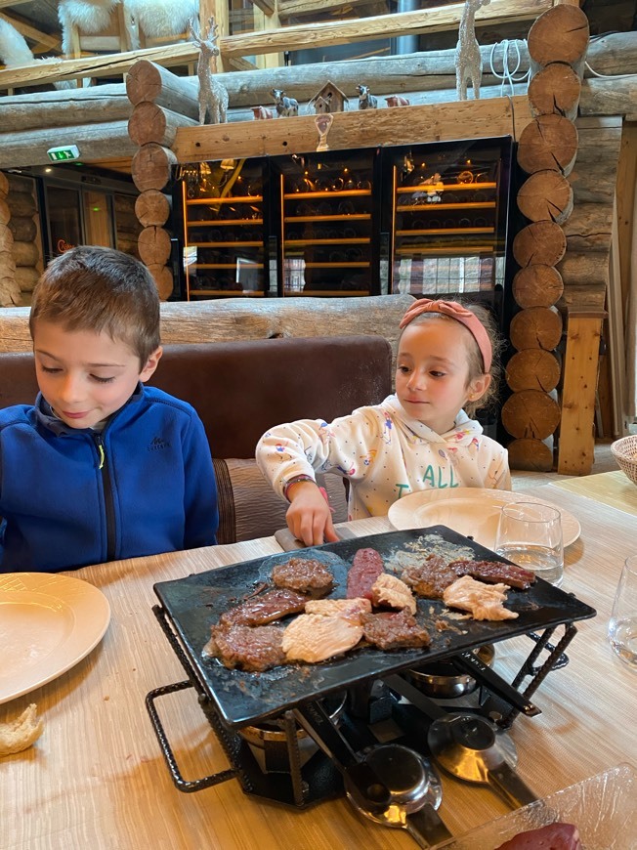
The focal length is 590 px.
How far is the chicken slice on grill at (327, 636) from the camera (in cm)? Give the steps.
Edge pixels: (283, 634), (360, 641)
Real size ≈ 8.8 cm
Size in pixels = sqrt((360 - 283)^2 + (641 - 634)^2) = 77 px
Depth = focal length * real size / size in pixels = 590 * 8.8 / 77 = 67.4 cm
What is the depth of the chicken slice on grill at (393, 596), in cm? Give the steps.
Edge pixels: (370, 588), (415, 599)
Real size ≈ 6.1 cm
Size in pixels = sqrt((415 - 370)^2 + (599 - 588)^2) = 46 px
Depth = focal length * real size / size in pixels = 590 * 6.1 / 46 = 78.2 cm
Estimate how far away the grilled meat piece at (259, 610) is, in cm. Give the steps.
Edge pixels: (221, 623), (303, 594)
Real size ≈ 11.0 cm
Size in pixels = sqrt((303 - 221)^2 + (623 - 594)^2) = 87 px
Depth = focal length * real size / size in pixels = 590 * 11.0 / 87 = 74.6 cm
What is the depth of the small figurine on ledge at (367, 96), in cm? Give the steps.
Edge pixels: (363, 84), (363, 110)
Real size ≈ 20.7 cm
Size in pixels = 110 - 84 = 26 px
Depth = focal length * real size / size in pixels = 590 * 20.7 / 26 = 469.7 cm
